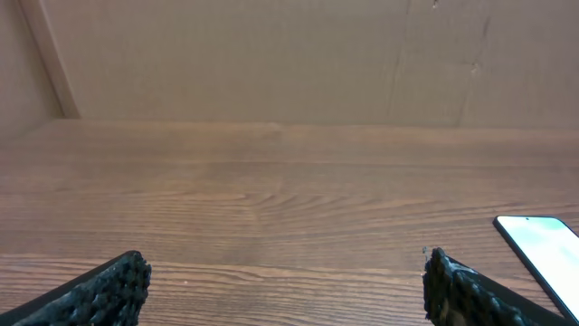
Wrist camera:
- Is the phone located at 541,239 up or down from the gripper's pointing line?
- down
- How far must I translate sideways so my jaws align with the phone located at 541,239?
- 279 millimeters right
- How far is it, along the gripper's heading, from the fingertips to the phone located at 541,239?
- ~183 millimeters
